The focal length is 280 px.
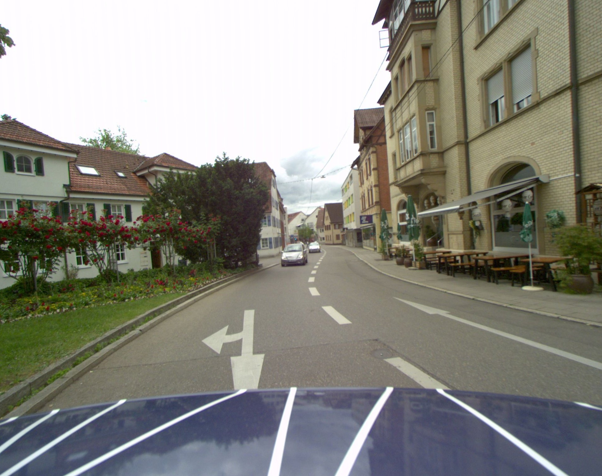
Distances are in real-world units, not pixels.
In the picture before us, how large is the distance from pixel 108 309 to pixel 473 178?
13503 mm

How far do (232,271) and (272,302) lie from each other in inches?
277

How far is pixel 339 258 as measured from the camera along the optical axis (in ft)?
86.3

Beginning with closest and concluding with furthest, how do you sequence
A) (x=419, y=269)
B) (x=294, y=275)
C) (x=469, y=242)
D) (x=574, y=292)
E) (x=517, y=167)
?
(x=574, y=292), (x=517, y=167), (x=469, y=242), (x=419, y=269), (x=294, y=275)

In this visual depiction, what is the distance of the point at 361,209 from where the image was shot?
1493 inches

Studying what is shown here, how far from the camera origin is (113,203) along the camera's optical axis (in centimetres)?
1832

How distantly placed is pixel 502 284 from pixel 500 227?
553 cm

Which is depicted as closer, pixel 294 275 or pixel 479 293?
pixel 479 293

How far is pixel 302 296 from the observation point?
29.4 ft

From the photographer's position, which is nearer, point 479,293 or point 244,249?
point 479,293

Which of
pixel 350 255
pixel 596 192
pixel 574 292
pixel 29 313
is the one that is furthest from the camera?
pixel 350 255

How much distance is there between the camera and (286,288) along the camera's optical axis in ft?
35.2

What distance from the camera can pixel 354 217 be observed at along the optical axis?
48.7m

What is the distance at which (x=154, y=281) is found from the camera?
10.2 m

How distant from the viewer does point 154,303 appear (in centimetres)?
741

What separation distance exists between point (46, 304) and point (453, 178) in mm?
15139

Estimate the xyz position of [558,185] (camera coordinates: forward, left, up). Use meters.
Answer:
(8.22, -7.18, 1.46)

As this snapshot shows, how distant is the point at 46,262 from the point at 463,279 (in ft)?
44.4

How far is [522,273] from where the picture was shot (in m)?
8.75

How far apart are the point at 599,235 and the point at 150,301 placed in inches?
439

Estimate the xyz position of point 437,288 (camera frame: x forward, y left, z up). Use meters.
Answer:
(9.28, -4.37, -1.65)

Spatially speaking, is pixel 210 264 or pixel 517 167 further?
pixel 210 264

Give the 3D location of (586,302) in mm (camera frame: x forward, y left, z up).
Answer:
(6483, -6323, -1431)
